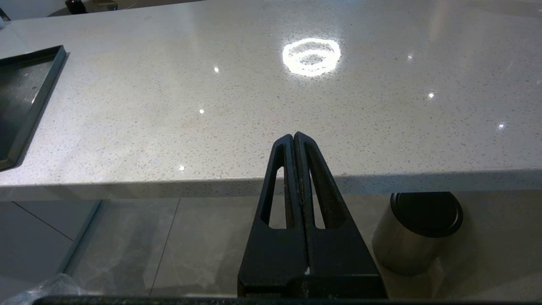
the steel bin located at <416, 230> z distance from camera	78.6 cm
direct distance the spot at <353, 92>–the steel bin located at <416, 230>	58.3 cm
greater camera distance (the spot at <463, 284>, the spot at <384, 124>)	the spot at <463, 284>
the spot at <134, 197> depth value	34.2 cm
camera-to-spot at <197, 235> distance	115.9 cm
the spot at <353, 92> distance from viewpoint	39.3 cm
